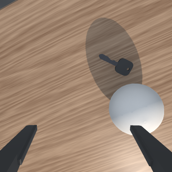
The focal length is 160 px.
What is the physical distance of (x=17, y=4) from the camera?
0.197 metres

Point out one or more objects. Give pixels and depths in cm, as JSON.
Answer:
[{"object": "ball", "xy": [136, 108], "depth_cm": 18.0}, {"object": "key", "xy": [119, 64], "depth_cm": 22.3}]

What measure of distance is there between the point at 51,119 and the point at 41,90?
5.1 cm

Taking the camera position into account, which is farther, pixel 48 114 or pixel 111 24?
pixel 48 114

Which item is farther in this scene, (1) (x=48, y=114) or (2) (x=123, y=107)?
(1) (x=48, y=114)

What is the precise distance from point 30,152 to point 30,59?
161mm

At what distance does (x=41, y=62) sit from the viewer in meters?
0.221

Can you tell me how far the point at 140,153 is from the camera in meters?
0.277

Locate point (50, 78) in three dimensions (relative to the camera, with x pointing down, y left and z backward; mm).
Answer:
(-11, 51, -228)

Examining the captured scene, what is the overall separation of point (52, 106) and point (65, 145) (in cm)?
7.4

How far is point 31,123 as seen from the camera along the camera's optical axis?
0.250 m

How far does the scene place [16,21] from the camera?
0.203m

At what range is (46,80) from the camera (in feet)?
0.752

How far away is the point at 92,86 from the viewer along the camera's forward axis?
23.5 cm

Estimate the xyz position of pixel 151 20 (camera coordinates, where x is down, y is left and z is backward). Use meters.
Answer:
(-0.084, -0.084, -0.211)

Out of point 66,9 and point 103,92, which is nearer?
point 66,9

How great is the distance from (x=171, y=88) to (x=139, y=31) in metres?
0.098

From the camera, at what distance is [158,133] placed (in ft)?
0.870
